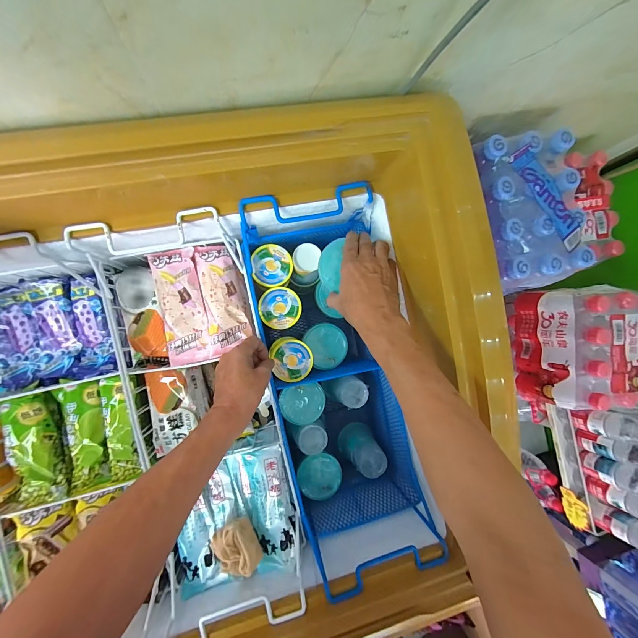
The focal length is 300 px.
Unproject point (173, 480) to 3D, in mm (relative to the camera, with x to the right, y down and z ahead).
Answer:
(-148, 164, 301)

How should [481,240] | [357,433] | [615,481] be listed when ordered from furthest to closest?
[615,481] → [357,433] → [481,240]

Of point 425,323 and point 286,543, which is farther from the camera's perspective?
point 286,543

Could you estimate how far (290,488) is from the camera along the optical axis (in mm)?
501

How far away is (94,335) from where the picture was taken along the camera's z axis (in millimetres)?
497

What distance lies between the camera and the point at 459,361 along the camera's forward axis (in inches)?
14.28

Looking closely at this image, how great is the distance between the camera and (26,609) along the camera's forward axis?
0.202 m

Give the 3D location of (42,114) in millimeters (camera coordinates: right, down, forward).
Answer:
(-272, -201, 291)

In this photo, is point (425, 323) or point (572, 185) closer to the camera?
point (425, 323)

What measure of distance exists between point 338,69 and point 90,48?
0.730ft

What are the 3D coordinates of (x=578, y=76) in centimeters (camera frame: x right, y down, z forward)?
(36.7, -34.2, 41.8)

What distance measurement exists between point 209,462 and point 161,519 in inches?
2.62

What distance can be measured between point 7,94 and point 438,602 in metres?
0.746

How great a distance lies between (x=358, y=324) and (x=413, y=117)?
0.257m

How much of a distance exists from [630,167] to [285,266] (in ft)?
3.118

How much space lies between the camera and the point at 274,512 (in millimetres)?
474

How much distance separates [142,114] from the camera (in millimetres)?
317

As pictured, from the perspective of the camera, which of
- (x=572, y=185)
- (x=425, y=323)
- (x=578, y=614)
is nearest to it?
(x=578, y=614)

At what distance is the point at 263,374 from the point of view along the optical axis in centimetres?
43.0

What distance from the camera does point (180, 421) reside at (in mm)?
498

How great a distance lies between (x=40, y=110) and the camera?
0.285 meters

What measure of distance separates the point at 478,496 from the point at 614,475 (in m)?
0.783

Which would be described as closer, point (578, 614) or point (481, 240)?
point (578, 614)
